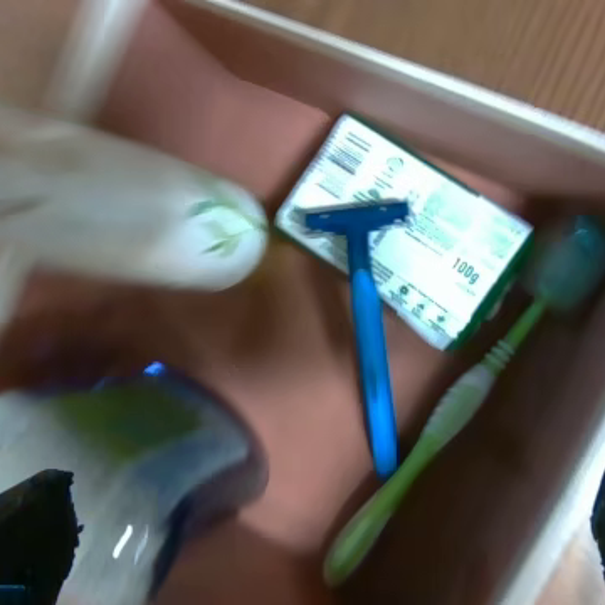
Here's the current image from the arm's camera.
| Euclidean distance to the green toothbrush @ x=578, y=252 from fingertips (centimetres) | 15.6 |
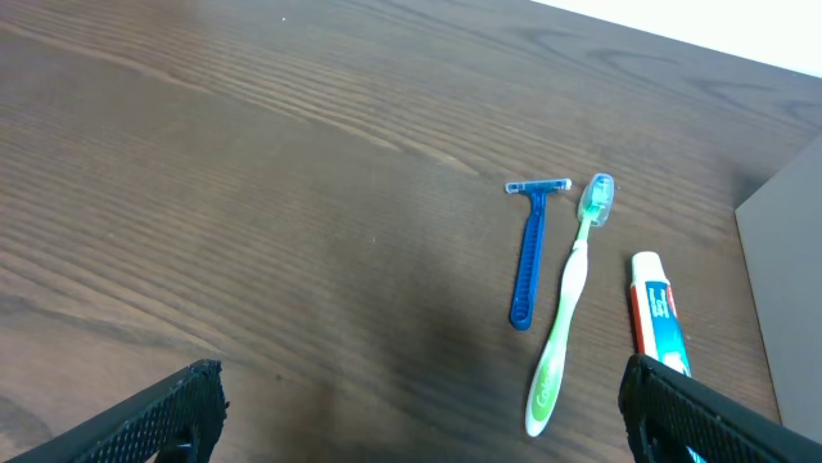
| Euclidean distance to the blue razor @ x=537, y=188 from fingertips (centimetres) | 23.0 |
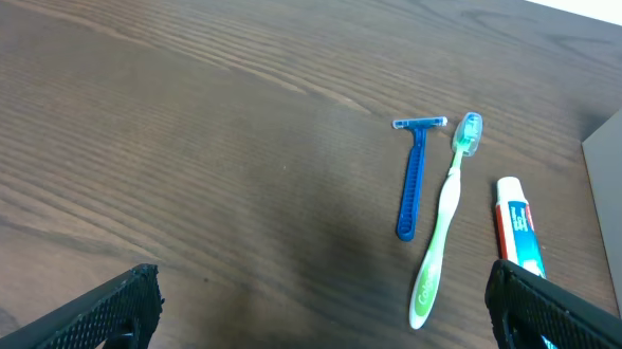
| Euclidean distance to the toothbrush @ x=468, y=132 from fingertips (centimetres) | 23.5 |
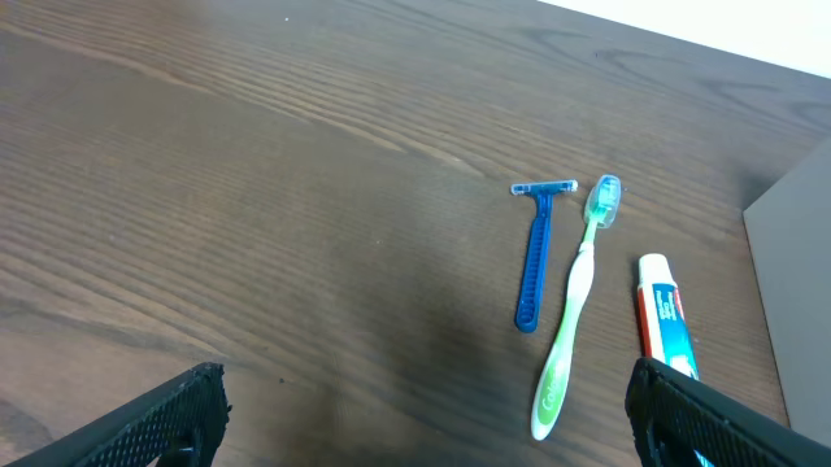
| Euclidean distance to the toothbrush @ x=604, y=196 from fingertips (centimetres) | 23.6 |
